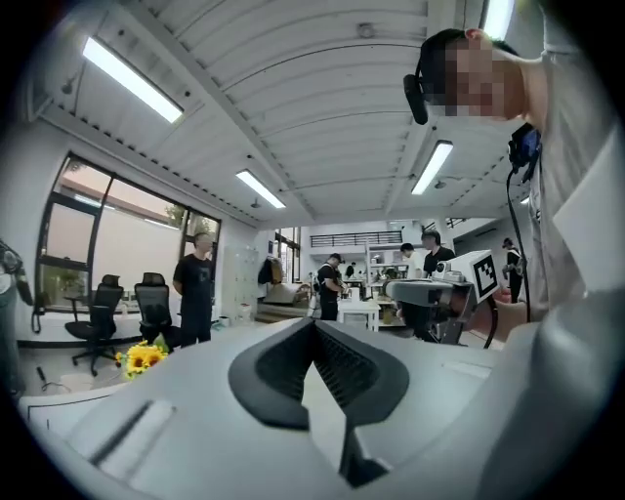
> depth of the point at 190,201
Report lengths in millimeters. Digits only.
2609
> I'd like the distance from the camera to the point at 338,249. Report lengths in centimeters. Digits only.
543.4
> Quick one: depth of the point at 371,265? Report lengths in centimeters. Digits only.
301.0
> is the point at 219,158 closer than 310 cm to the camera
Yep.
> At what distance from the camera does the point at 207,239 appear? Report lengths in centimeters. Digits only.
147.4
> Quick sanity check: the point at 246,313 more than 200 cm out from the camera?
Yep.
